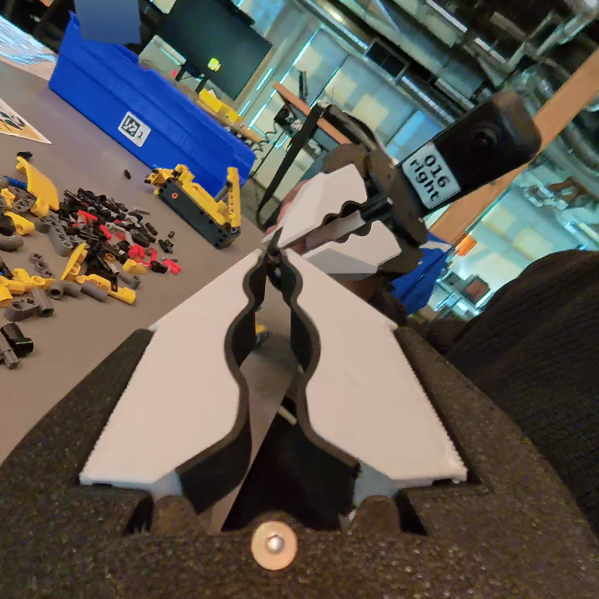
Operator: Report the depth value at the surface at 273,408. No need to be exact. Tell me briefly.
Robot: From the lens, the surface at 273,408 is about 29 cm away.
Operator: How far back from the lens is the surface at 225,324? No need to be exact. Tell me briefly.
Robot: The camera sees the surface at 225,324 at a depth of 10 cm.
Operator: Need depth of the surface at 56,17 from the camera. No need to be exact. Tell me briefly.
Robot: The range from the camera to the surface at 56,17 is 172 cm.
